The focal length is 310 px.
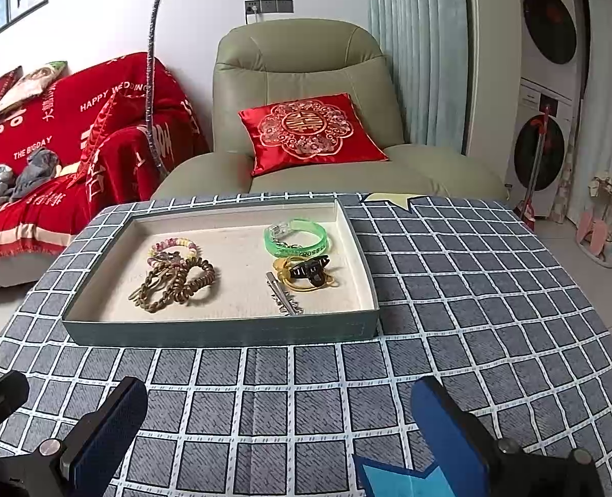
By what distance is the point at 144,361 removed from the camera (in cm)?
23.1

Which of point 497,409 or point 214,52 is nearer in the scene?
point 497,409

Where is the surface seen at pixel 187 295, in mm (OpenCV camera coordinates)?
(-117, 45, 293)

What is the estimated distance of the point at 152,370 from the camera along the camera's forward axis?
224mm

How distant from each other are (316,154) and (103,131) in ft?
2.392

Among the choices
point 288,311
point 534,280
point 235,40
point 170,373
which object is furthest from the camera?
point 235,40

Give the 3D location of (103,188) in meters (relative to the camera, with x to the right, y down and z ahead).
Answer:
(-0.617, -0.209, 0.818)

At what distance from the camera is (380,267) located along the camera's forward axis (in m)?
0.343

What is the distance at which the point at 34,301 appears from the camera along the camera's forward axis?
0.288 m

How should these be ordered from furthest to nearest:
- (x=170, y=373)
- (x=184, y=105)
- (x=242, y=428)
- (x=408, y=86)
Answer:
(x=184, y=105) → (x=408, y=86) → (x=170, y=373) → (x=242, y=428)

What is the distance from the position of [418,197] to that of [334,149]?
1.572ft

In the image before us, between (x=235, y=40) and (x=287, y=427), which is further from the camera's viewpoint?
(x=235, y=40)

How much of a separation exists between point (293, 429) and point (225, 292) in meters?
0.158

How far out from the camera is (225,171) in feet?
2.756

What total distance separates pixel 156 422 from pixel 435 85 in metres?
1.294

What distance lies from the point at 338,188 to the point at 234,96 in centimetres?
70.1

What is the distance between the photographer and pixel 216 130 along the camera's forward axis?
117.9 centimetres

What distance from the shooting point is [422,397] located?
0.094 m

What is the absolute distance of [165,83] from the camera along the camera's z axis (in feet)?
4.262

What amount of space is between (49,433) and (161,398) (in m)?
0.113

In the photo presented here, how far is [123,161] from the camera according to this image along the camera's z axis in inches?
31.77

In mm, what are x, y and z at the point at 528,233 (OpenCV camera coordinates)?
(365, -37, 420)

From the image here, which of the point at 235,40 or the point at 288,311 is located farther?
the point at 235,40
